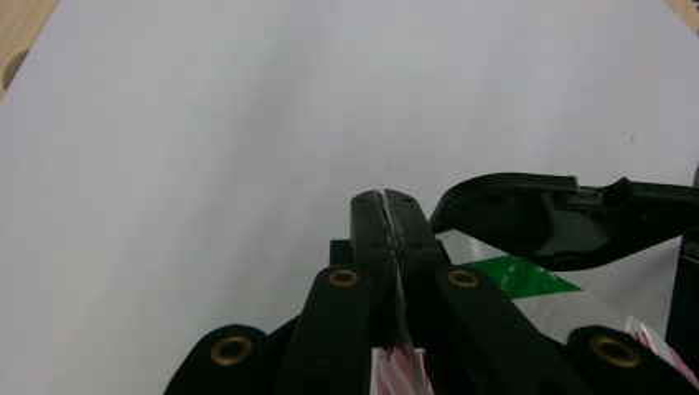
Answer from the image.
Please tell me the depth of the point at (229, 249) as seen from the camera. 24.9 cm
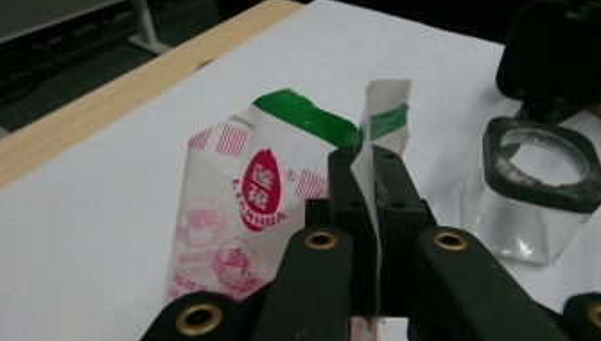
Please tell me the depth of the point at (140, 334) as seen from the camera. 25.6 cm
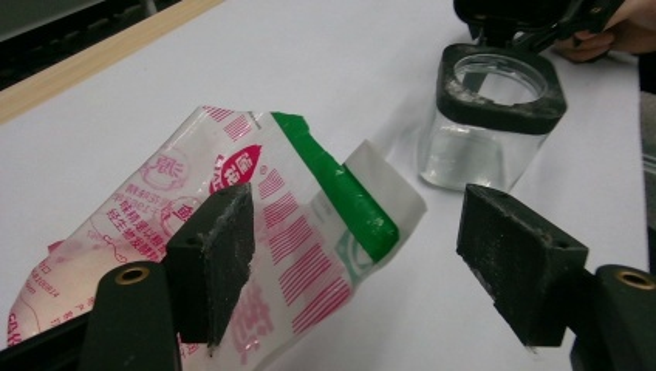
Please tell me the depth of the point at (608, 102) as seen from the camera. 32.9 cm
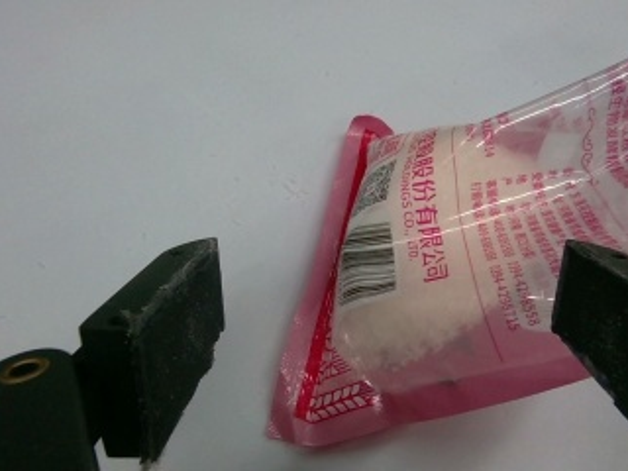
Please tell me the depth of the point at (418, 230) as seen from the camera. 13.7 cm
